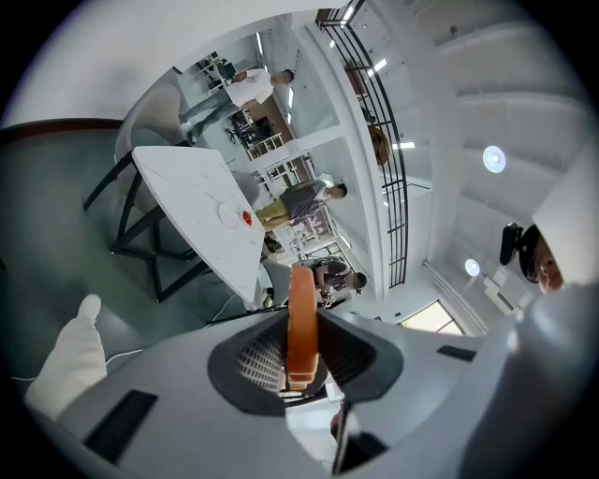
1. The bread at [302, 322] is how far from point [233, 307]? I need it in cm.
159.5 cm.
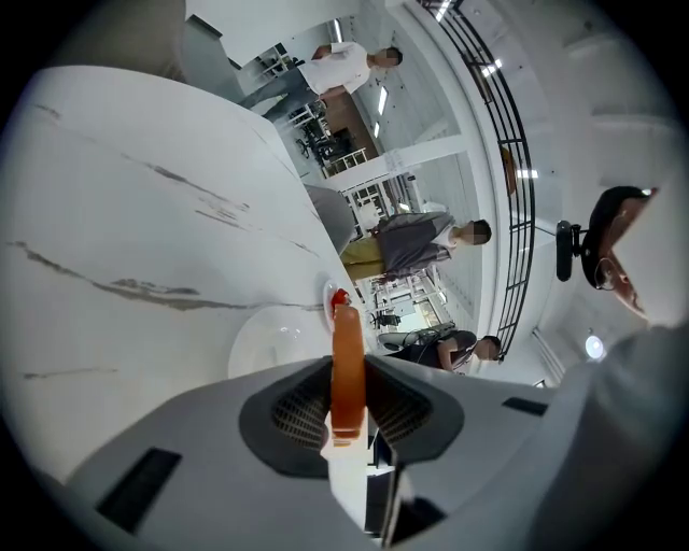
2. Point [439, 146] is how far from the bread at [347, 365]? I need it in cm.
236.8 cm.
